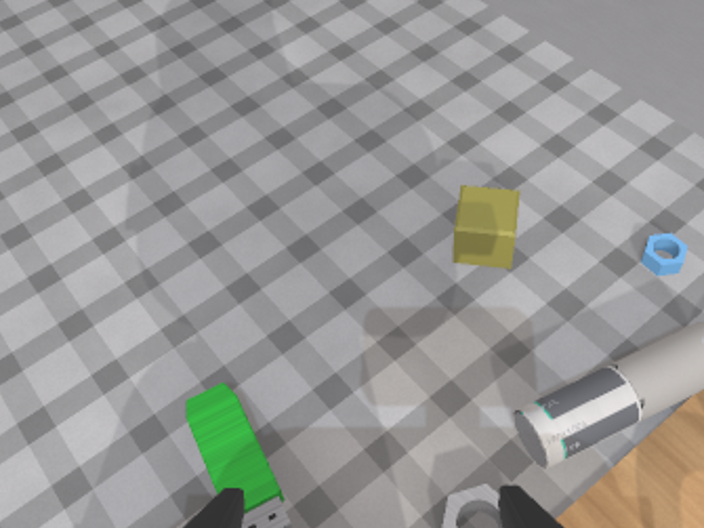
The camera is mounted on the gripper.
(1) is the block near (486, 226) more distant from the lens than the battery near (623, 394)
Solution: Yep.
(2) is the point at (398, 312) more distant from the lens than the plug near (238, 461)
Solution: Yep.
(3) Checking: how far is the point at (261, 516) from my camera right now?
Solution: Its depth is about 20.7 cm.
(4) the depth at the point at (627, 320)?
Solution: About 24.1 cm from the camera.
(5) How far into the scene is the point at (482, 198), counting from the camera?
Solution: Estimated at 25.1 cm.
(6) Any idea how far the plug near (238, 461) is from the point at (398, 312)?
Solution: Around 7.3 cm, point to point.
